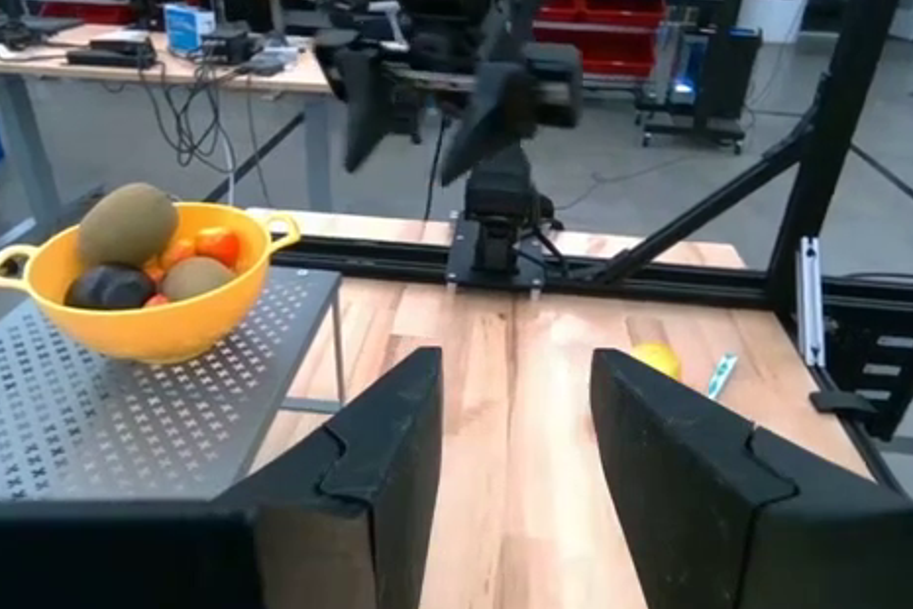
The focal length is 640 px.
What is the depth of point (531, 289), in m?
0.810
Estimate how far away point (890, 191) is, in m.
3.504
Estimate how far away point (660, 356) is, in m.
0.644
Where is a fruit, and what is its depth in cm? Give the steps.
Position in the image: (128, 226)
Opposite edges: (81, 260), (168, 199)
Size in pixels = √((168 - 81)² + (260 - 199)²) = 106 px
Actual size ≈ 7.0 cm
Distance = focal length × actual size / size in pixels = 640 × 7.0 / 106 = 42.3 cm
